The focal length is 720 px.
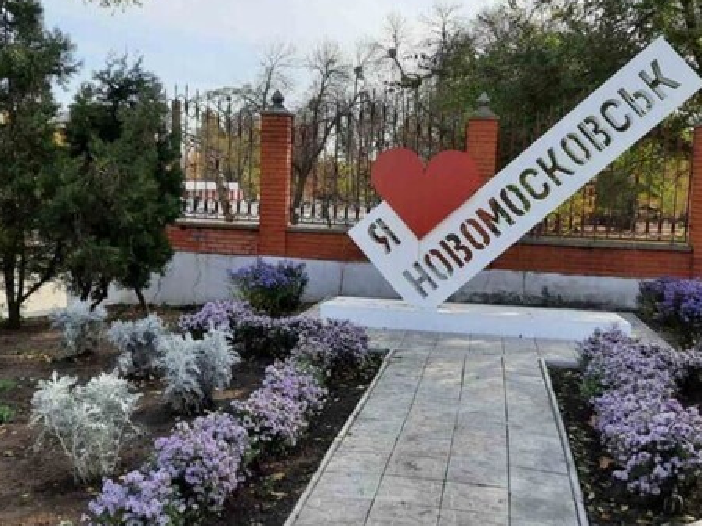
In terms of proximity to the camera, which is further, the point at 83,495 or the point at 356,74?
the point at 356,74

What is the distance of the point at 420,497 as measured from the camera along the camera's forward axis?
360cm

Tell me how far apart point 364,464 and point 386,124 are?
6.38 meters

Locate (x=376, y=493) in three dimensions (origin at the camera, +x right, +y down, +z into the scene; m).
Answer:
(0.13, 1.15, 3.64)

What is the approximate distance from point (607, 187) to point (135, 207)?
6.23m

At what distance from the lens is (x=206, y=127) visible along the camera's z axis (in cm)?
1016

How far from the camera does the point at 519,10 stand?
45.1 feet

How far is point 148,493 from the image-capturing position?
9.52 ft

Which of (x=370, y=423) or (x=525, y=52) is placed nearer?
(x=370, y=423)

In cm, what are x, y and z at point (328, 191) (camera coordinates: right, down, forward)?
(-31, -99, 1005)

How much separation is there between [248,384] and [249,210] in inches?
193

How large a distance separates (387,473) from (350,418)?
2.91ft

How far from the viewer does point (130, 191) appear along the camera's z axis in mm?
8005

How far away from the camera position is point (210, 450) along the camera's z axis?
10.9 feet

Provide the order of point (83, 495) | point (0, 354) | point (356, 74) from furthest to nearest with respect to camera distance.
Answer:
point (356, 74)
point (0, 354)
point (83, 495)

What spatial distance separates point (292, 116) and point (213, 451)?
23.0 feet

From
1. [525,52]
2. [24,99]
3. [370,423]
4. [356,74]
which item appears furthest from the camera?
[356,74]

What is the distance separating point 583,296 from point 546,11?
668cm

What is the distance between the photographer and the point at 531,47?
11772 millimetres

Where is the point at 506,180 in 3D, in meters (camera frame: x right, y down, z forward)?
(1.61, -0.85, 7.35)

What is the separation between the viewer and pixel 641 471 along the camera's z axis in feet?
11.7

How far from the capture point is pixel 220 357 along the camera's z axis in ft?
16.2
